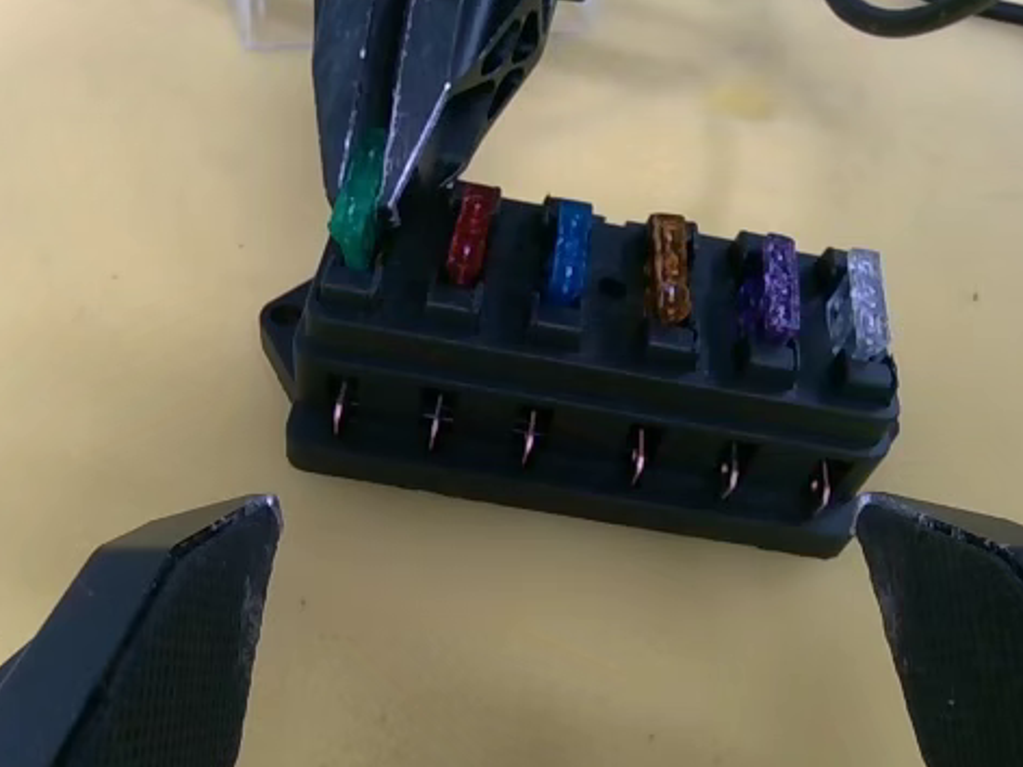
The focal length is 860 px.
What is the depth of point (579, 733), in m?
0.125
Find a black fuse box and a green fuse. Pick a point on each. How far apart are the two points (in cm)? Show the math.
Black fuse box: at (484, 393), depth ≈ 13.2 cm
Green fuse: at (354, 209), depth ≈ 12.7 cm
Difference in the image plane ≈ 3.3 cm
Depth difference = 13.2 − 12.7 = 0.5 cm
Total distance = √(difference in the image plane² + depth difference²) = √(3.3² + 0.5²) = 3.3 cm
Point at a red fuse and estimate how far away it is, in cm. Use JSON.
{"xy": [467, 261], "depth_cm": 12.9}
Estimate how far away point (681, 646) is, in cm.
13.6
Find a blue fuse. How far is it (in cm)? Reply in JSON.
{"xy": [566, 278], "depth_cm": 13.0}
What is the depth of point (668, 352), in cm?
12.8
